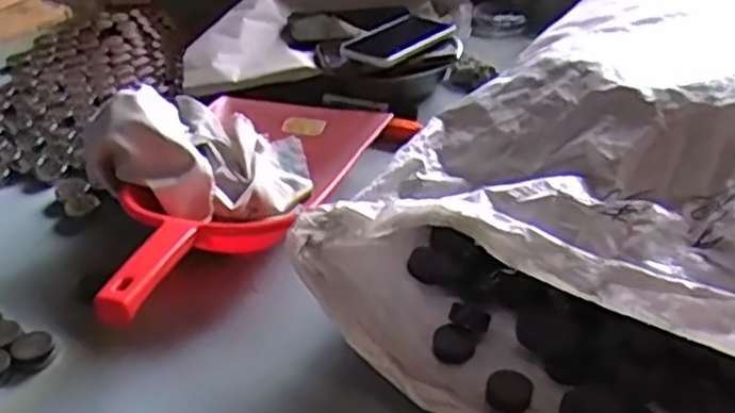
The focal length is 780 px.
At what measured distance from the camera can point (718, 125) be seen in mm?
588

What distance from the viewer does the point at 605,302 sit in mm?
526

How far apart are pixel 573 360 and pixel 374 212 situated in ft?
0.626

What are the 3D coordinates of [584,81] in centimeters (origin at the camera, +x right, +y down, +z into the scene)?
(18.4, -10.6, 66.4)

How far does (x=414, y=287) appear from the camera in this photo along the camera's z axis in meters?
0.681

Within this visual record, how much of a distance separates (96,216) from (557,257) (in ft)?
1.570

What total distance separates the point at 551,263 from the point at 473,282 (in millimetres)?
131

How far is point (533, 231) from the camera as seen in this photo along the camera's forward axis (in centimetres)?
55.6

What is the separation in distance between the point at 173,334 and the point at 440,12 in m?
0.635

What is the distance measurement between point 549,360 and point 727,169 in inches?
7.64

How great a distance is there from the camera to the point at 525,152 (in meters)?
0.656

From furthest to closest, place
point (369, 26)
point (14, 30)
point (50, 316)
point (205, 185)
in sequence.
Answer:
point (14, 30) > point (369, 26) > point (205, 185) > point (50, 316)

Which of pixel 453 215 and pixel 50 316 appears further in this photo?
pixel 50 316

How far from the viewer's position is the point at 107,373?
2.068ft

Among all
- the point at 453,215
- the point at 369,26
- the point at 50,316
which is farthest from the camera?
the point at 369,26

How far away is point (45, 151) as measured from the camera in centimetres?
91.7

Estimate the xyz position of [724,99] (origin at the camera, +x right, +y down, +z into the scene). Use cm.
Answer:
(27.2, -8.2, 59.5)

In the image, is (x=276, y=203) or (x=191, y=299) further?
(x=276, y=203)

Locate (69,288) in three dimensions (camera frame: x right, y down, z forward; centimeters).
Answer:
(-26.7, 7.4, 70.1)

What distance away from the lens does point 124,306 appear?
583 millimetres

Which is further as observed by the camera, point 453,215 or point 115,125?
point 115,125

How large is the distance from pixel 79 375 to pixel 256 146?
0.307 metres

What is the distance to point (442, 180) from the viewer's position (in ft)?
2.196
